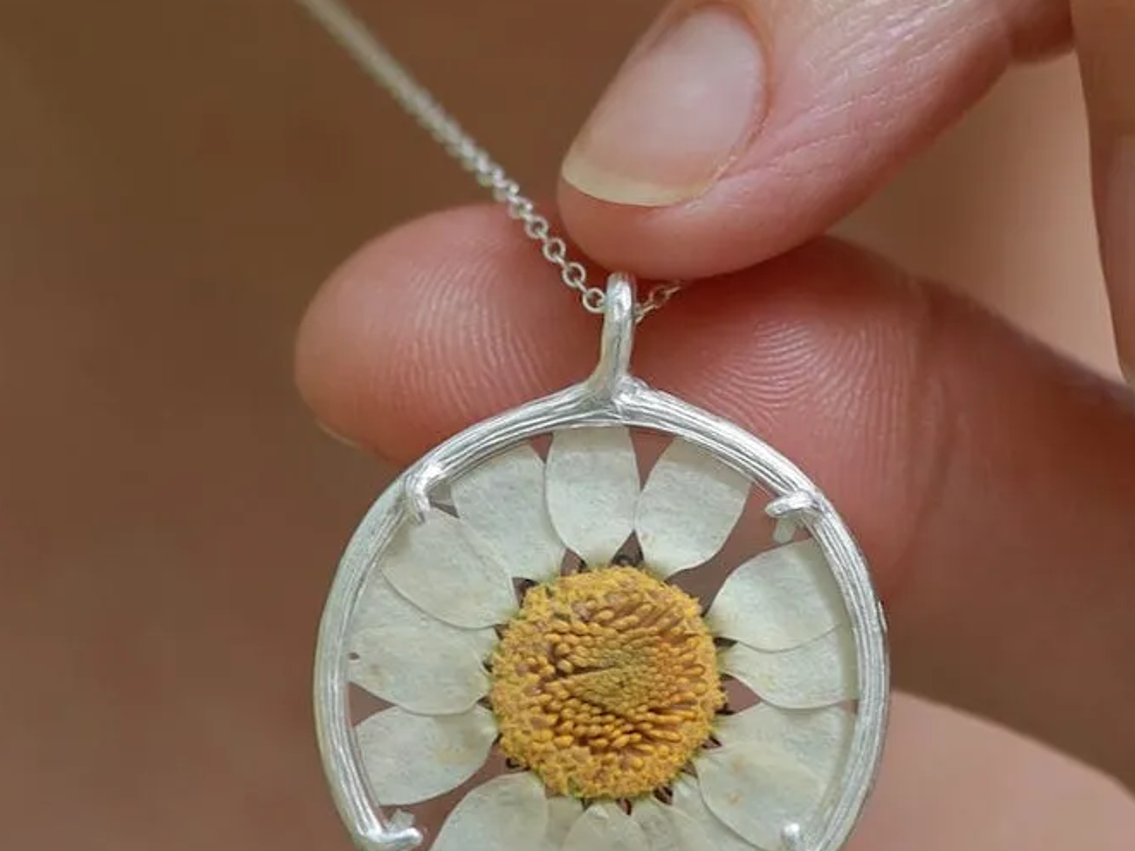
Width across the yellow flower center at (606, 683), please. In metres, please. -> Looks like 0.01 m.
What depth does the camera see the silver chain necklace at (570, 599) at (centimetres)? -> Close to 15 cm.
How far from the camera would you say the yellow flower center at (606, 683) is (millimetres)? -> Approximately 153 mm.
